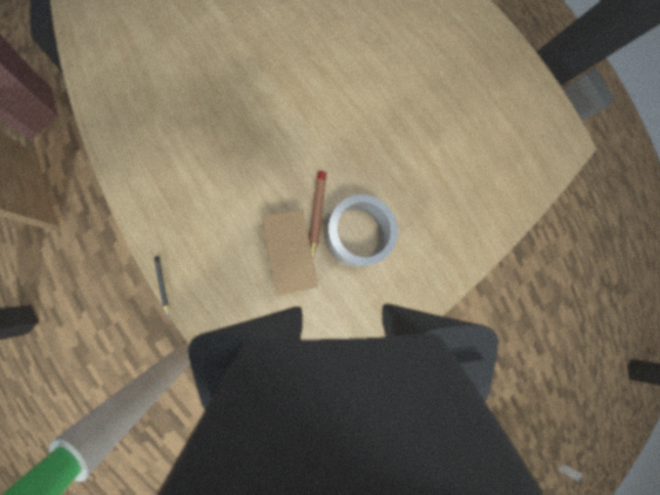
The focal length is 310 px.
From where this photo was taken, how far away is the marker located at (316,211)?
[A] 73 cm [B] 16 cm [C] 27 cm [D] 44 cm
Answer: D
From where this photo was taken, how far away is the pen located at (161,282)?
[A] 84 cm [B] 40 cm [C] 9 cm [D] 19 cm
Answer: B
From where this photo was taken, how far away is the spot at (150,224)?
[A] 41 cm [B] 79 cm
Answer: A
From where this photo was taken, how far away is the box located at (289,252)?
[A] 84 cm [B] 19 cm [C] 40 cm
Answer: C
